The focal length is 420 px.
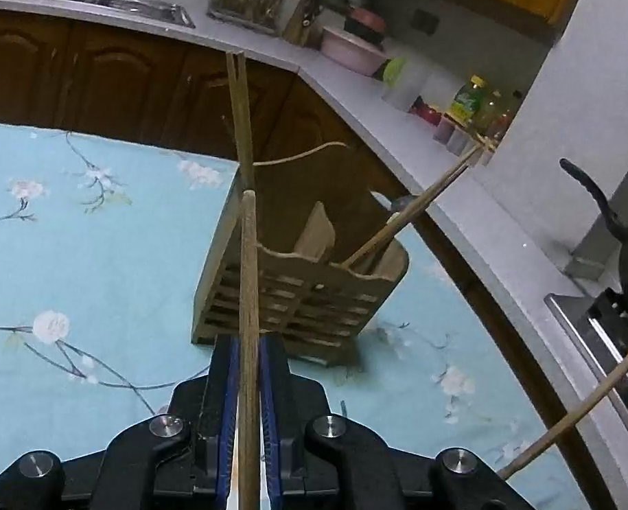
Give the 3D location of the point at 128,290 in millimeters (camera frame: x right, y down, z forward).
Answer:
(-171, 34, 364)

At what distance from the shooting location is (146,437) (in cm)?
7.9

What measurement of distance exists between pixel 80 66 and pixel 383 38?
126.8cm

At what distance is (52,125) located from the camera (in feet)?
3.57

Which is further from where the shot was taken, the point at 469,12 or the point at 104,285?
the point at 469,12

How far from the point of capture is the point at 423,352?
49.5cm

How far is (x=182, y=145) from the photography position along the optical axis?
52.43 inches

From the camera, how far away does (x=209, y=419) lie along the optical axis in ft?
0.29

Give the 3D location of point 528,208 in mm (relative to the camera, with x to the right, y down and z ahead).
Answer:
(529, -106, 938)

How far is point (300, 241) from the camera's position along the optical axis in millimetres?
366

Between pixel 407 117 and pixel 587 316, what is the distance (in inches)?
34.70

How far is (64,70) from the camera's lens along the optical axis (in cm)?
100.0

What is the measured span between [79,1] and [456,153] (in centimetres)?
129.5

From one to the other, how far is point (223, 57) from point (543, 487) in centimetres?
131.2

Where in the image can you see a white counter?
(472, 180)

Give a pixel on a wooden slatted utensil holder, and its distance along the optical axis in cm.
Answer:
(305, 295), 33.9 cm

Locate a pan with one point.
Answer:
[625,233]

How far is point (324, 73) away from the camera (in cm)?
134.0

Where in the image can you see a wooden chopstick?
[247,405]

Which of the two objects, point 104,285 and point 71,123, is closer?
point 104,285
